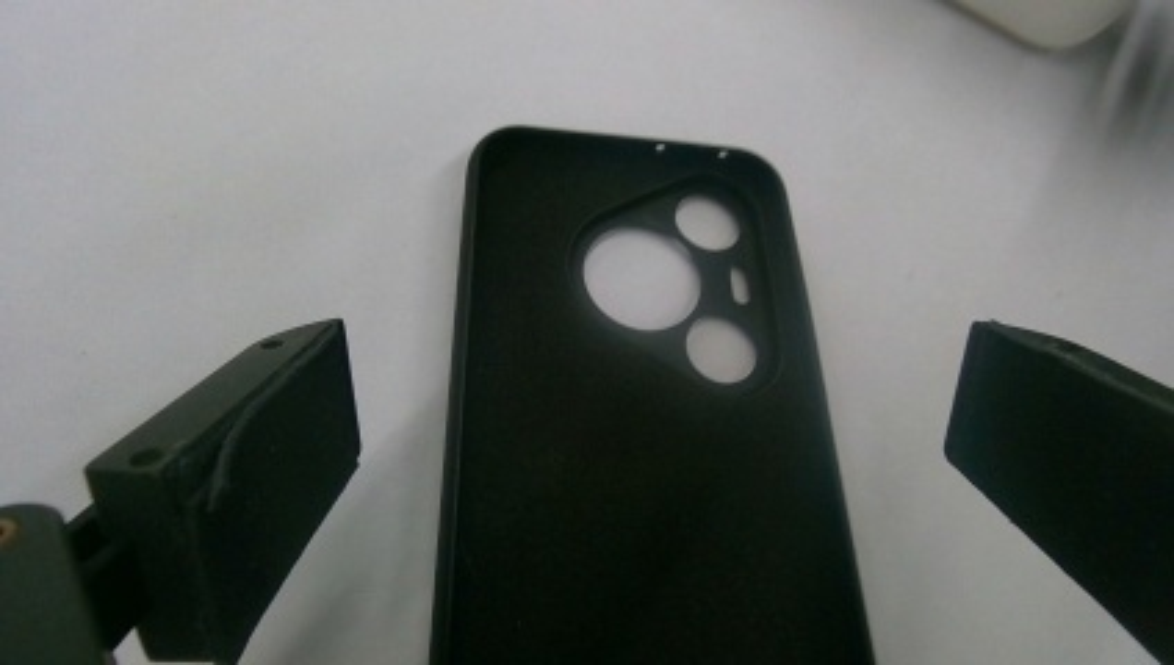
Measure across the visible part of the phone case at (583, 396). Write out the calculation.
Physical size ≈ 8.3 cm
Opposite edges: (452, 396), (823, 396)
Apparent size = 823 − 452 = 371 px
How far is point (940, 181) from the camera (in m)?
0.183
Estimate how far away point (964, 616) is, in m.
0.125
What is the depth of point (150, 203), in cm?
13.3
